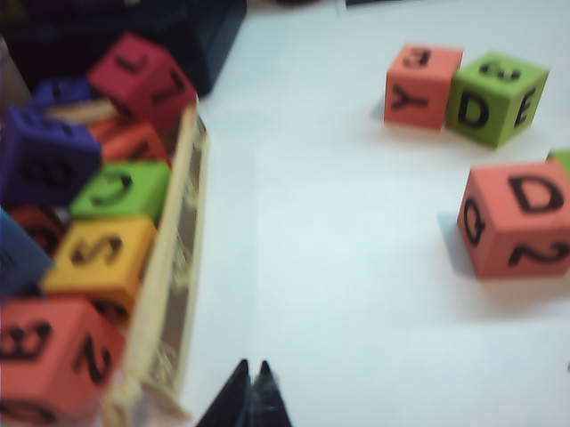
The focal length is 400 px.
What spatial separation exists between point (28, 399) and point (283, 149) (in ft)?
0.842

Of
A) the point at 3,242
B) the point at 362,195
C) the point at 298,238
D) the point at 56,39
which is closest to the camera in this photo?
the point at 3,242

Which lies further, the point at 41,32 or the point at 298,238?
the point at 41,32

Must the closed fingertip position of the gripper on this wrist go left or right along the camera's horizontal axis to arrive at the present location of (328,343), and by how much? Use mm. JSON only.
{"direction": "right", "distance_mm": 30}

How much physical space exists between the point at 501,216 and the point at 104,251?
0.731 ft

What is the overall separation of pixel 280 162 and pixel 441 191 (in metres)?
0.134

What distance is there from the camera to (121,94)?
299 mm

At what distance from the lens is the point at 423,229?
0.925 ft

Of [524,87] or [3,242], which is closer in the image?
[3,242]

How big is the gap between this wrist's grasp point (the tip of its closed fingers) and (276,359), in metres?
0.143

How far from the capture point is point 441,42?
45.8 centimetres

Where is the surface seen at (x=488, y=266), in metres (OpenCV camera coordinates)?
(0.115, 0.030, 0.238)

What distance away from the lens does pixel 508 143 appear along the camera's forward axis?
1.082ft

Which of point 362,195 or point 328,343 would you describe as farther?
point 362,195

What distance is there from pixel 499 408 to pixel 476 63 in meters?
0.255

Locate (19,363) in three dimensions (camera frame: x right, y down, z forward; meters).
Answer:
(-0.127, 0.069, 0.187)

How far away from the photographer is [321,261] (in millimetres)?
274

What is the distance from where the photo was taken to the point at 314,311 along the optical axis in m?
0.248

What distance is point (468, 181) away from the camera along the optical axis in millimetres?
251

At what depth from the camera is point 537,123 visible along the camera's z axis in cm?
34.3

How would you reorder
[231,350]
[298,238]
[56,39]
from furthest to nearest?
1. [56,39]
2. [298,238]
3. [231,350]

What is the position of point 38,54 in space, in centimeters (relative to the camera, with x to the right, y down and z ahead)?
(-24.9, -15.7, 39.7)

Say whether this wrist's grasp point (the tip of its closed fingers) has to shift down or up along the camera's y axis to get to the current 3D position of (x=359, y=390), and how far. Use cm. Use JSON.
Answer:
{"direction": "down", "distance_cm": 5.5}

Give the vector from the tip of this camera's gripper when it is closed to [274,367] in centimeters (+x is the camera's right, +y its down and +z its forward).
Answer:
(-0.1, 4.8, 13.3)

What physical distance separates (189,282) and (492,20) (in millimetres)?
459

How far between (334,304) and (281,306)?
3.3 centimetres

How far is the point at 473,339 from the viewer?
8.83 inches
